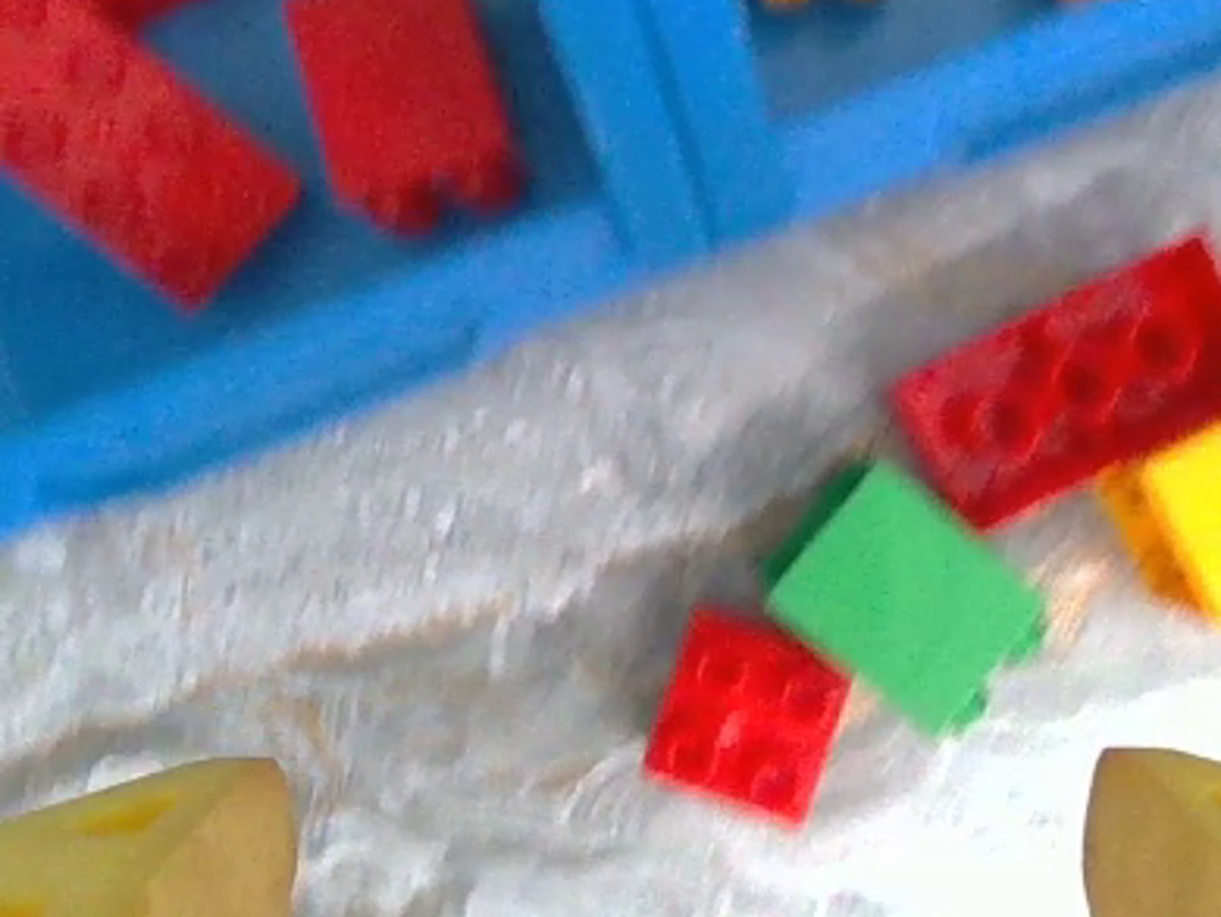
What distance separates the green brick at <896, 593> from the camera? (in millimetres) 213 mm
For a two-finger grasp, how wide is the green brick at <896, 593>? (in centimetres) 3.9 cm
